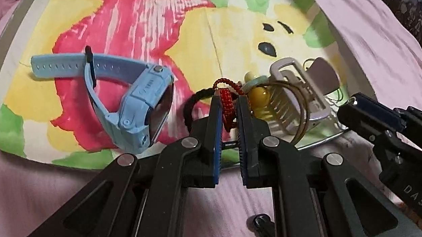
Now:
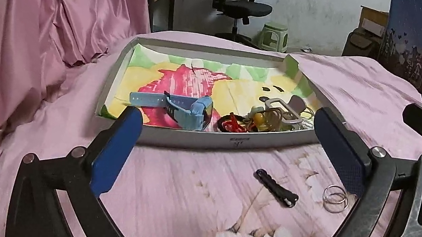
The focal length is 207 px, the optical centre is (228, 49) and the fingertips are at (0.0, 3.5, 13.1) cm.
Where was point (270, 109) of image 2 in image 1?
[278, 83]
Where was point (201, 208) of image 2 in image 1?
out of view
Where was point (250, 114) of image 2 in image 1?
[245, 88]
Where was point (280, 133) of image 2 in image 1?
[304, 145]
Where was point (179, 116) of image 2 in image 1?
[103, 122]
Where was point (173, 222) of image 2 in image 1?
out of view
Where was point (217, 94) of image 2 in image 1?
[189, 38]
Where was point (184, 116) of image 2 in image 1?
[109, 127]
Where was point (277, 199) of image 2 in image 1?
out of view
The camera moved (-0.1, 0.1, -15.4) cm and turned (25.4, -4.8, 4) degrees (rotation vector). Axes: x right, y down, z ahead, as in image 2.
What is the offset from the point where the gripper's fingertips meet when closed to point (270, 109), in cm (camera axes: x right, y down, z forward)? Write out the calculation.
Same point in image 1: (278, 83)
Lens distortion: small
Corrected for the turn = (278, 83) rotated by (-25.4, 4.8, -4) degrees = (316, 190)
Disparity in y = 190 - 109 = 81 px
Pixels from centre = 190 - 49 = 141 px
Depth = (focal length · move down - pixels from centre · move ahead) / disparity = (207 · 0.1 - 141 · (-15.4)) / 81 = (20.7 - (-2171.4)) / 81 = 2192.1 / 81 = 27.1 cm
Right of the camera ≈ 5.7 cm
Down from the camera ≈ 8.2 cm
Offset = (right, down, depth) - fingertips = (5.7, 8.2, 27.1) - (0.0, 3.5, 13.1) = (5.7, 4.7, 14.0) cm
Would closing now pinch that exact spot? no
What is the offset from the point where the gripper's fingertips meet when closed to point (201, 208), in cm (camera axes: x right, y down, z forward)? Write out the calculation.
Same point in image 1: out of view, so can't triangulate
Depth ≈ 13.5 cm
Right of the camera ≈ -2.3 cm
Down from the camera ≈ 13.3 cm
Offset = (right, down, depth) - fingertips = (-2.3, 13.3, 13.5) - (0.0, 3.5, 13.1) = (-2.3, 9.8, 0.4) cm
Would closing now pinch that exact spot? no
